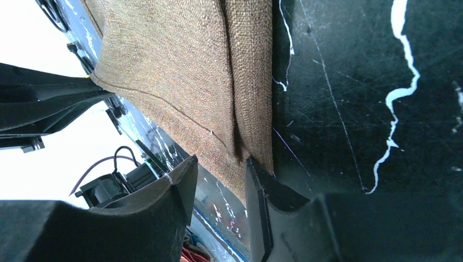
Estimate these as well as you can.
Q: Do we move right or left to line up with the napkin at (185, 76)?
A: left
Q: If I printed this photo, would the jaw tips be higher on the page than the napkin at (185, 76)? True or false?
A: false
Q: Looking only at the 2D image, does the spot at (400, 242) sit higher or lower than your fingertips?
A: lower
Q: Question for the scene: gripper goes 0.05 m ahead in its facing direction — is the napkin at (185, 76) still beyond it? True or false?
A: false
